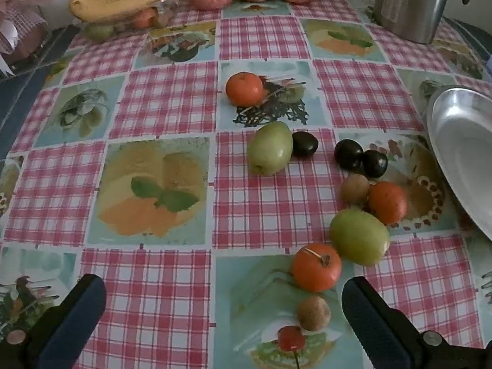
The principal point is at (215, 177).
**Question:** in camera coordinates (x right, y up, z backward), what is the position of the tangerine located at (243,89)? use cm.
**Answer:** [2.3, 10.6, -28.0]

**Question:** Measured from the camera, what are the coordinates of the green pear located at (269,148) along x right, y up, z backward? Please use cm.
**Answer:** [4.0, 3.7, -23.3]

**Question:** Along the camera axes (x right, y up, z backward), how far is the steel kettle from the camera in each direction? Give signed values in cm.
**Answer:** [29.0, 30.6, -31.6]

